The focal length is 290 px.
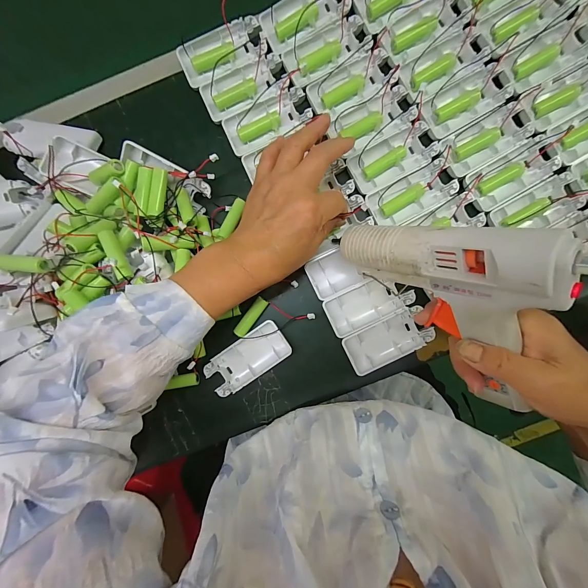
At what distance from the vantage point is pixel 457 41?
305 millimetres

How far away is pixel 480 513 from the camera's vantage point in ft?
0.610

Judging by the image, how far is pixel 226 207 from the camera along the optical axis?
323 mm

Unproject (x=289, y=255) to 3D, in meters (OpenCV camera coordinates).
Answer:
(-0.004, -0.033, 0.252)

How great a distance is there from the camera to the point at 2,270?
0.265m

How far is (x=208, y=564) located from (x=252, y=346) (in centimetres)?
19.2

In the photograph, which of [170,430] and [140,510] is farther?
[170,430]

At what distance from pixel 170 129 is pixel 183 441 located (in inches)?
14.29

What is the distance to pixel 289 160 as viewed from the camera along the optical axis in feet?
0.816

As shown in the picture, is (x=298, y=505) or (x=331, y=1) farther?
(x=331, y=1)

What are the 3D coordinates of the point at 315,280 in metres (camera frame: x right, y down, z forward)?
(0.025, -0.015, 0.324)

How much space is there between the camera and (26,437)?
18.4 centimetres

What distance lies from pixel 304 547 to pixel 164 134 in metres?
0.409

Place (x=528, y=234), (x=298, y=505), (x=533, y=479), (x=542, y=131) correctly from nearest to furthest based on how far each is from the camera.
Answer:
(x=528, y=234) < (x=298, y=505) < (x=533, y=479) < (x=542, y=131)

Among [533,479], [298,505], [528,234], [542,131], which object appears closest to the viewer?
[528,234]

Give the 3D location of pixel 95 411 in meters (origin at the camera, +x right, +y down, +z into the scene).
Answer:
(-0.137, 0.081, 0.200)

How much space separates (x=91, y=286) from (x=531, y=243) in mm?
349

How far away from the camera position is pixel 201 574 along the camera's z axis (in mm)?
158

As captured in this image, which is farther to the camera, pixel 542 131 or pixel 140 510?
pixel 542 131

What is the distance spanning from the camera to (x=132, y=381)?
0.213m

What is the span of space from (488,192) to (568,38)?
17.5 centimetres

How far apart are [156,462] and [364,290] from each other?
0.311 meters

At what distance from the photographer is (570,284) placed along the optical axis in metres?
0.164
